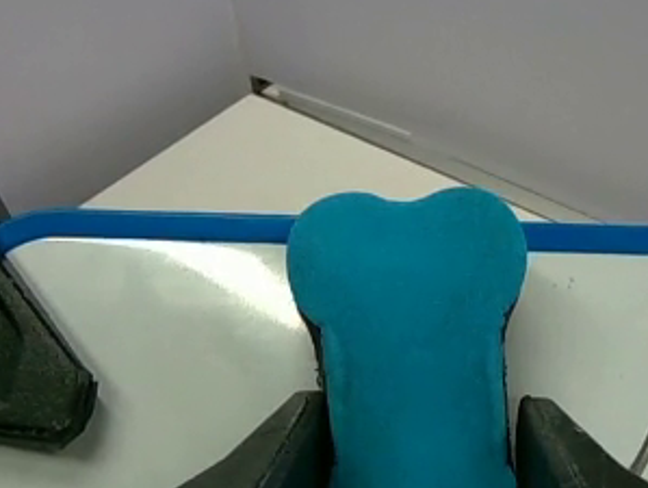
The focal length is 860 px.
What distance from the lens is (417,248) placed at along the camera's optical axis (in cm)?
13.2

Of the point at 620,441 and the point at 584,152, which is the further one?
the point at 584,152

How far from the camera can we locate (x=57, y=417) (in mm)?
150

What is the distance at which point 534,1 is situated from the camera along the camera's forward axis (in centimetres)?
63.8

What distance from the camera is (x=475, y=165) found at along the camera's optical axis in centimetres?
77.8

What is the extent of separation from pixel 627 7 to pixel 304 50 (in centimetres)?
36.1

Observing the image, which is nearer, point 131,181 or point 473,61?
point 473,61

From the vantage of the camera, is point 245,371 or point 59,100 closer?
point 245,371

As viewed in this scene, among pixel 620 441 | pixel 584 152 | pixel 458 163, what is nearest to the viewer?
pixel 620 441

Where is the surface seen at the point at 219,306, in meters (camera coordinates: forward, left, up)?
(0.168, 0.020, -0.012)

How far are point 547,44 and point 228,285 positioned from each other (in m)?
0.542

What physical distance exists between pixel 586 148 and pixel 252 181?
0.966ft

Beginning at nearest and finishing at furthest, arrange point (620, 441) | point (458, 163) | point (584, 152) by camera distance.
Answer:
point (620, 441) < point (584, 152) < point (458, 163)

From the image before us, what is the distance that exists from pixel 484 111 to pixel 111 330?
2.010 feet

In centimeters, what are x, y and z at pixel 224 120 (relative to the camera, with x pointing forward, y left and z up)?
(86.0, 9.5, 12.0)

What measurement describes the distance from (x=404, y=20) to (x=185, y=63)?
249 millimetres

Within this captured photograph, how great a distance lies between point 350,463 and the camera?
0.125 metres

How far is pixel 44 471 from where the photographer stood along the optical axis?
0.521 feet

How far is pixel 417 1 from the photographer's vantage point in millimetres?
720

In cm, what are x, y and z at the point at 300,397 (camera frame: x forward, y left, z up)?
(13.9, 0.4, -2.5)

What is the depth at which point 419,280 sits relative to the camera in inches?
5.14

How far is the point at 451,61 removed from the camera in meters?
0.732

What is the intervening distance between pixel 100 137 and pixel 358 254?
29.49 inches
